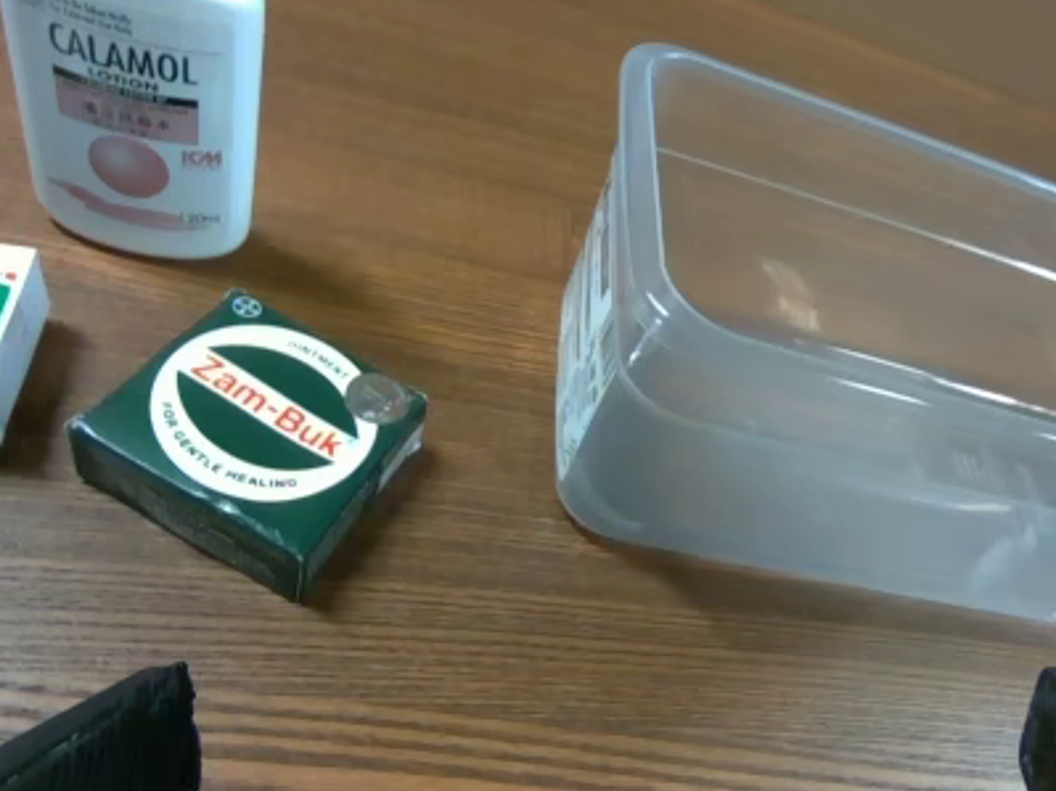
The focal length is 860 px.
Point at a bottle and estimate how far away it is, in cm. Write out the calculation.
Location: (133, 6)
Endpoints: (17, 93), (258, 93)
Size in pixels = 258 - 17 = 241 px
Physical size ≈ 6.2 cm
Distance = focal length * physical size / size in pixels = 860 * 6.2 / 241 = 22.1 cm
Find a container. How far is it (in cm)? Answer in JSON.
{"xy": [869, 321], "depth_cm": 36.0}
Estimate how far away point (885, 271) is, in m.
0.335
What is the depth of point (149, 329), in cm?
25.6
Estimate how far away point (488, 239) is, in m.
0.336
